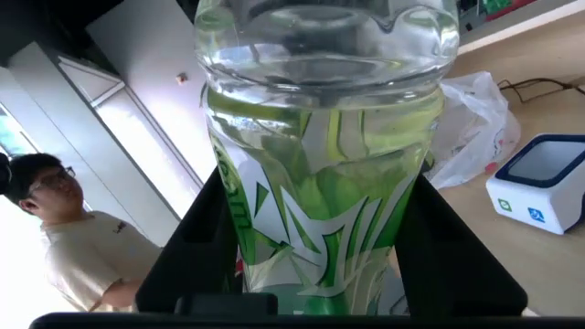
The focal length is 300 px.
Where along the depth axis is the surface at (521,235), counting from the camera? 378mm.
I wonder if the surface at (489,240) is further away from the camera than the surface at (524,50). No.
Find the distance between the surface at (482,156) and the camera. 531mm.
Could you figure out which of the surface at (509,217) and the surface at (547,202) is farther away? The surface at (509,217).
Would you say the surface at (505,218) lies more than 300mm from where the camera is? Yes.
